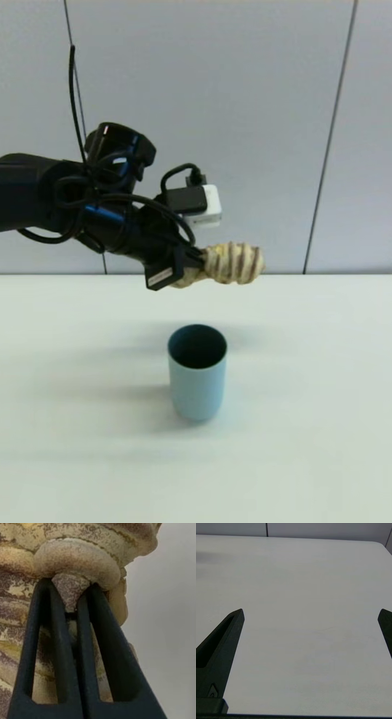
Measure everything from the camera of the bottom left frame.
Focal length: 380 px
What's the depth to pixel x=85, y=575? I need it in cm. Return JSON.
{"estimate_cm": 10}
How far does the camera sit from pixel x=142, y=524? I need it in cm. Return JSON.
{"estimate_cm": 11}
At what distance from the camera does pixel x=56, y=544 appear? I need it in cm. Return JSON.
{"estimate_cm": 10}
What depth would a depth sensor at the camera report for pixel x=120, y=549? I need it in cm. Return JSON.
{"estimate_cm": 11}
